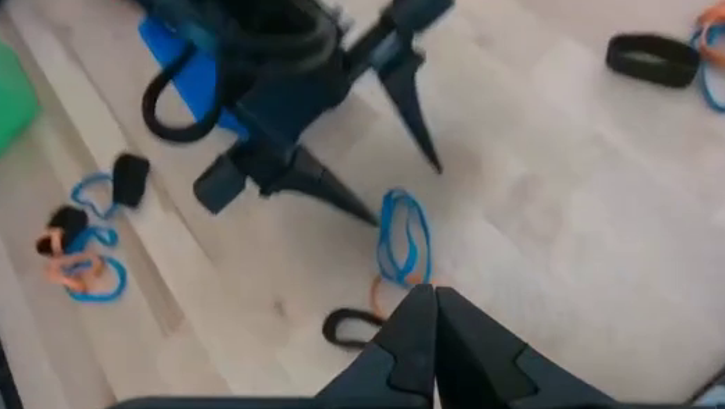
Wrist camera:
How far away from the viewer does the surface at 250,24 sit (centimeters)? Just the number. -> 22.7
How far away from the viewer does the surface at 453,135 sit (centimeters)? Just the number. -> 34.4
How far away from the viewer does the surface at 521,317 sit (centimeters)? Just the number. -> 28.7
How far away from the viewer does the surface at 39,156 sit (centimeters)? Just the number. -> 53.0
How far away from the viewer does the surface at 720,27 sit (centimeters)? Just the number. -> 28.4
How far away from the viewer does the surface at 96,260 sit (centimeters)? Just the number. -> 44.4
